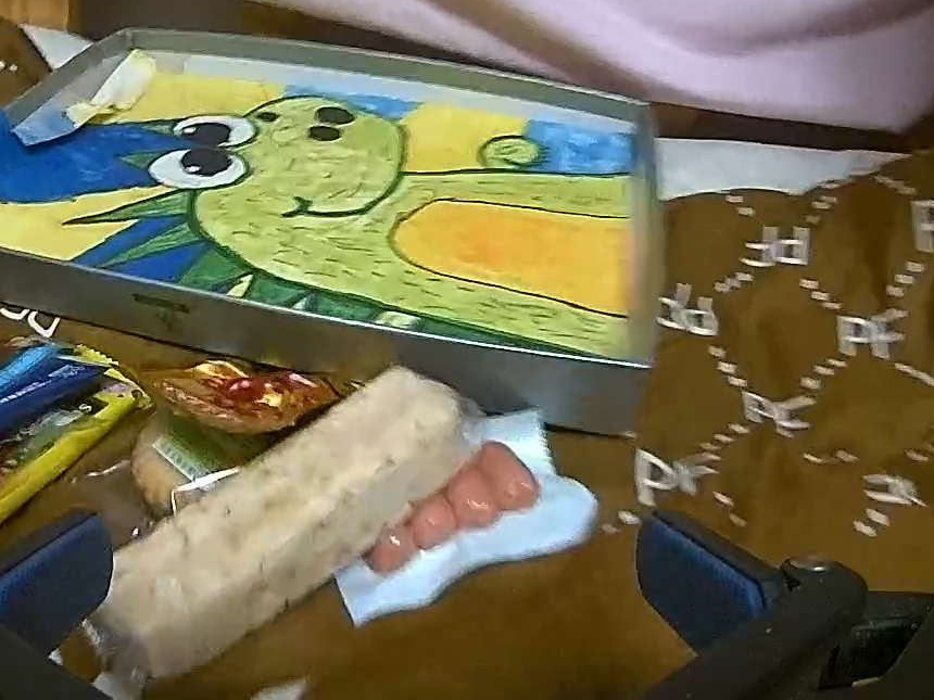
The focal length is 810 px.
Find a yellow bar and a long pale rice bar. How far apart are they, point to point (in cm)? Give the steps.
Yellow bar: pixel (38, 460), depth ≈ 25.7 cm
Long pale rice bar: pixel (288, 504), depth ≈ 22.3 cm
Difference across the image ≈ 9.0 cm
Depth difference = 25.7 - 22.3 = 3.4 cm
Straight-line distance = sqrt(difference across the image^2 + depth difference^2) = sqrt(9.0^2 + 3.4^2) = 9.6 cm
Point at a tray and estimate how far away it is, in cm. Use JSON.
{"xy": [353, 342], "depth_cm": 29.1}
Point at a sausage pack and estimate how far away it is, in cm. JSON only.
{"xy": [462, 516], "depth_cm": 25.7}
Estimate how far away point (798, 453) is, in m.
0.295
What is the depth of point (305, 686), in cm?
19.4
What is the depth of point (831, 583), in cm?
8.1
